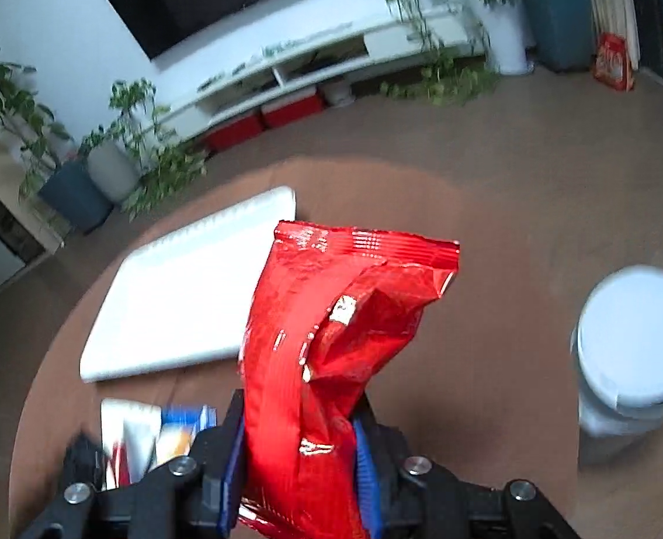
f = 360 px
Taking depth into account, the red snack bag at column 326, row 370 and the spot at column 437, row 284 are 0.04m apart.
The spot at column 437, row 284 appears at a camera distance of 0.09m.
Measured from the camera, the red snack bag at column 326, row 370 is 0.09m away.
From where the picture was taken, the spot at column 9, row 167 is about 2.04m away.
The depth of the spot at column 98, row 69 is 1.82m.
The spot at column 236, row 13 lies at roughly 1.79m from the camera.
